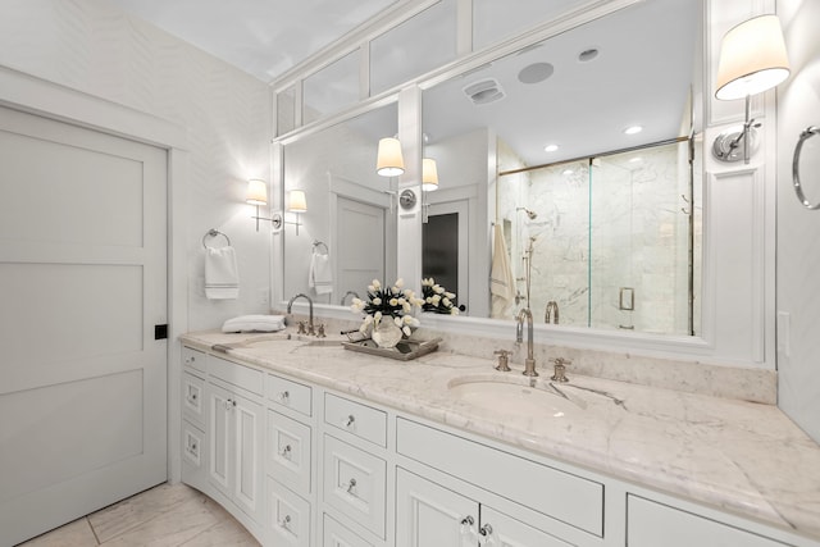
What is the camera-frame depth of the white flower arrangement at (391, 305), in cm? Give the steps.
Opposite edges: (351, 304), (422, 304)
Real size parallel to the image plane ≈ 35.5 cm
Size in the image = 422 - 351 = 71 px
Focal length ≈ 330 px
Depth = focal length · real size / size in the image = 330 · 35.5 / 71 = 165.0 cm
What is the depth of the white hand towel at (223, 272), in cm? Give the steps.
Opposite edges: (220, 247), (223, 300)
Real size parallel to the image plane ≈ 36.7 cm
Size in the image = √((223 - 220)² + (300 - 247)²) = 53 px
Depth = focal length · real size / size in the image = 330 · 36.7 / 53 = 228.5 cm
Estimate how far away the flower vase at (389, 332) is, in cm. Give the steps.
Opposite edges: (375, 344), (397, 324)
Real size parallel to the image plane ≈ 14.3 cm
Size in the image = √((397 - 375)² + (344 - 324)²) = 30 px
Depth = focal length · real size / size in the image = 330 · 14.3 / 30 = 157.3 cm
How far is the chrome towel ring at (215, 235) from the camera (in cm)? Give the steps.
Opposite edges: (202, 241), (230, 240)
Real size parallel to the image plane ≈ 20.0 cm
Size in the image = √((230 - 202)² + (241 - 240)²) = 28 px
Depth = focal length · real size / size in the image = 330 · 20.0 / 28 = 235.7 cm
